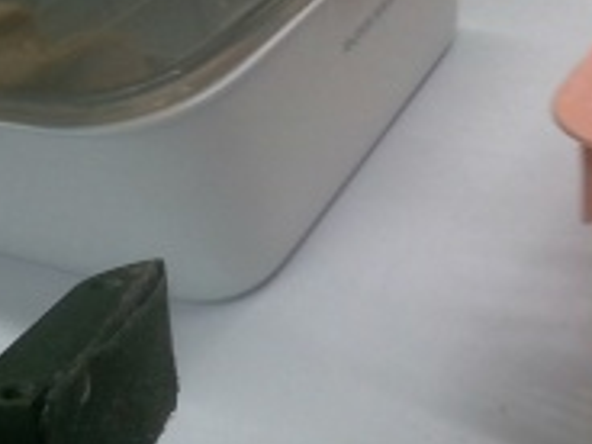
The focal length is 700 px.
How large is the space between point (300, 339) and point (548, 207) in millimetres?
100

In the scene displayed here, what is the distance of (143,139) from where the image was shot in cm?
19.9

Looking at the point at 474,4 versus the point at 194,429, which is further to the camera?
the point at 474,4

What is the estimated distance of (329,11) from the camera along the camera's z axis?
24.0 cm

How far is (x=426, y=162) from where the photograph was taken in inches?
11.16

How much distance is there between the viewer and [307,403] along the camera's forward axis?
0.205 metres

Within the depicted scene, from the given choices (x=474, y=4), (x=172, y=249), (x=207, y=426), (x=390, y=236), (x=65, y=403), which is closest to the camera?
(x=65, y=403)

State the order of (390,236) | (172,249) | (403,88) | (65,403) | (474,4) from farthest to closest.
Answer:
1. (474,4)
2. (403,88)
3. (390,236)
4. (172,249)
5. (65,403)

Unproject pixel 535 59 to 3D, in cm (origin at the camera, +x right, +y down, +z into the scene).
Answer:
(11.4, -7.7, 32.6)

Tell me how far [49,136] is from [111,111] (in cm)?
2.2

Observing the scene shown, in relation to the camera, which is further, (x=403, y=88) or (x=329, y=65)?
(x=403, y=88)

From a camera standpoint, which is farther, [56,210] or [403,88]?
[403,88]

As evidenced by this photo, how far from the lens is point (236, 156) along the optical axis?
0.215m

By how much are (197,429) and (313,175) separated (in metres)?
0.098

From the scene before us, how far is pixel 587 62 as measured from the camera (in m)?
0.157

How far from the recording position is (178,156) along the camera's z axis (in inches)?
8.06

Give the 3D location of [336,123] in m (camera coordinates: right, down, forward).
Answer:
(0.016, -0.036, 0.261)

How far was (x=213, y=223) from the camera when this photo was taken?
0.223 m

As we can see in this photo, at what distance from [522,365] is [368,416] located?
0.154 feet

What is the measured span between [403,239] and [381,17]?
0.089 metres

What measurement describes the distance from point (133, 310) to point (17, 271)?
0.735 feet

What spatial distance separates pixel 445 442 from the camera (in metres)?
0.182

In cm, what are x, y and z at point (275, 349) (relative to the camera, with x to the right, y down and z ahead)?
(-0.6, 4.1, 22.5)
